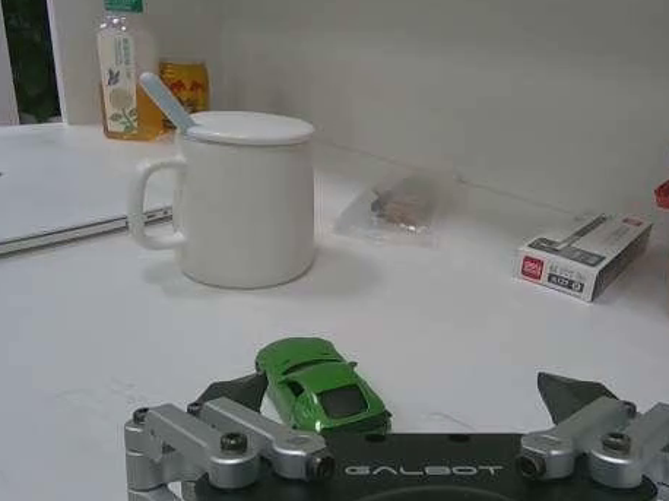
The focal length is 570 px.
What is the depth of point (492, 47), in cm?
57.8
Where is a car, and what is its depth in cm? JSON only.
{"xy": [323, 384], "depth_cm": 23.4}
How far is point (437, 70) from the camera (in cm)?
62.8
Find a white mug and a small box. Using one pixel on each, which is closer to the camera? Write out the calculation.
White mug: pixel (244, 196), depth ≈ 33.6 cm
Small box: pixel (585, 254), depth ≈ 39.9 cm
Comparison: 33.6 < 39.9
Closer: white mug
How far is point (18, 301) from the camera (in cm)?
32.2
